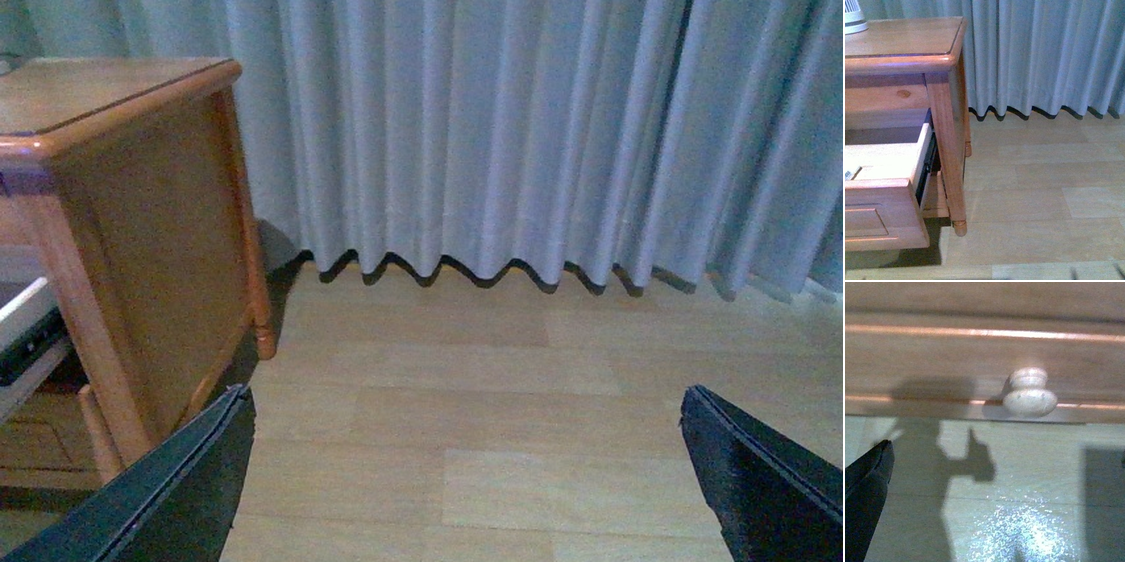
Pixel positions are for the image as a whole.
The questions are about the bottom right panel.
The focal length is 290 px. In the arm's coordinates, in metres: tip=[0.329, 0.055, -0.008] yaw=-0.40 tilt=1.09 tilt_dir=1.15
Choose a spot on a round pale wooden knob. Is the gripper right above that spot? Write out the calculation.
Round pale wooden knob: at (1030, 393)
Where the gripper would land: (975, 541)
Offset right in the image: about 0.011 m
Offset up in the image: about 0.026 m
Image right, in the arm's axes = (cos(yaw), sin(yaw)) = (cos(-0.40), sin(-0.40)) = (0.921, -0.389)
Image up, in the arm's axes = (-sin(yaw), cos(yaw)) = (0.389, 0.921)
Move = offset right * image right + offset up * image up = 0.011 * (0.921, -0.389) + 0.026 * (0.389, 0.921) = (0.020, 0.020) m
Goal = tip + move = (0.329, 0.055) + (0.020, 0.020) = (0.349, 0.075) m
Distance to move = sqrt(0.020^2 + 0.020^2) = 0.028 m
Lined up (within 0.02 m)? 0.028 >= 0.02, so no
